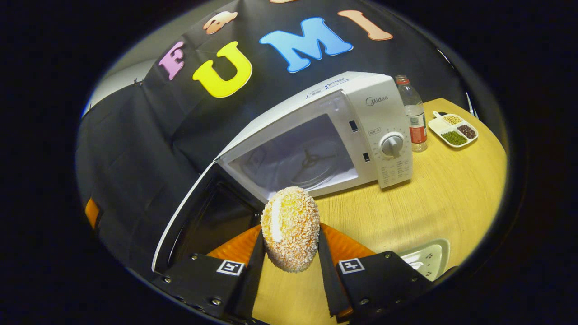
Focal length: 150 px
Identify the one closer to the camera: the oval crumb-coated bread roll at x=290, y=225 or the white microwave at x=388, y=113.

the oval crumb-coated bread roll

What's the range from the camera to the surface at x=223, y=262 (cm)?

The surface at x=223, y=262 sits about 6.1cm away.

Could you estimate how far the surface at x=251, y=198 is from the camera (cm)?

Roughly 36.3cm from the viewpoint.

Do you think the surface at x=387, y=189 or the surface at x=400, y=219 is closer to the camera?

It's the surface at x=400, y=219.

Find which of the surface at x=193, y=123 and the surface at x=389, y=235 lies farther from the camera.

The farther one is the surface at x=193, y=123.

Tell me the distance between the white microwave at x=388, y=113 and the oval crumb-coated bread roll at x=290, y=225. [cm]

The distance is about 19.6cm.

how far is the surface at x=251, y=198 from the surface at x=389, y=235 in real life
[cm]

Around 33.7cm.

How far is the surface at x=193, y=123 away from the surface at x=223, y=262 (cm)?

About 85.0cm.

